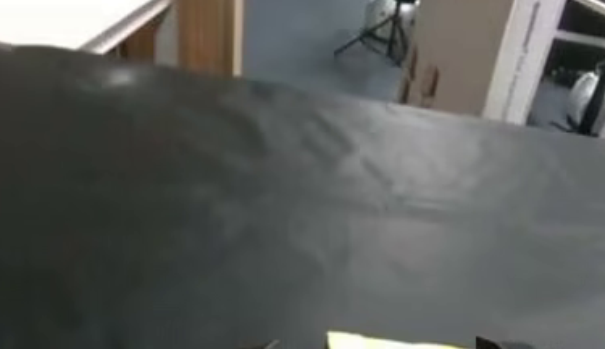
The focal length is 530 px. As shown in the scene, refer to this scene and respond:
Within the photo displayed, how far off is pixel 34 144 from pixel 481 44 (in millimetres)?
1103

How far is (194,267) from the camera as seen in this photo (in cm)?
29.6

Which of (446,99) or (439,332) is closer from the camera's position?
(439,332)

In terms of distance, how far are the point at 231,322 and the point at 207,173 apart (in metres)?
0.143

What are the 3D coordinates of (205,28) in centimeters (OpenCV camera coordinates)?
(-18.7, -28.5, 110.6)

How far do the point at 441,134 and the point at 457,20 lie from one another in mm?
1045

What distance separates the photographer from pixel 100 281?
0.279 metres

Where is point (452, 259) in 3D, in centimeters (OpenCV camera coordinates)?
(9.7, 5.5, 33.2)

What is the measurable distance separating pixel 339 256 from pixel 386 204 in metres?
0.075

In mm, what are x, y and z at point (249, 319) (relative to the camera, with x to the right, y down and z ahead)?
(-27, 73, 267)

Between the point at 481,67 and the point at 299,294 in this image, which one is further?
the point at 481,67

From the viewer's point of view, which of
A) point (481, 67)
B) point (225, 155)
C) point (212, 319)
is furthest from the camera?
point (481, 67)

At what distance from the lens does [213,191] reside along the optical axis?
364 mm

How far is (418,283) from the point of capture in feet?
1.008

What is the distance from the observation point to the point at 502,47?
114.8cm

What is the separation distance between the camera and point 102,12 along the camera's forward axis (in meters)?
0.752

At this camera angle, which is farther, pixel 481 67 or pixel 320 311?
pixel 481 67

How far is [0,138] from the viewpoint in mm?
389

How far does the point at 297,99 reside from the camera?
521 mm

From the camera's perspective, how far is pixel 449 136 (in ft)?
1.630

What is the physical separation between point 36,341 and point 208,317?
0.246 feet

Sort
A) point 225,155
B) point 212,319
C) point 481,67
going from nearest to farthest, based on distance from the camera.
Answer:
point 212,319 → point 225,155 → point 481,67

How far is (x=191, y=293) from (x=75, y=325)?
0.055m
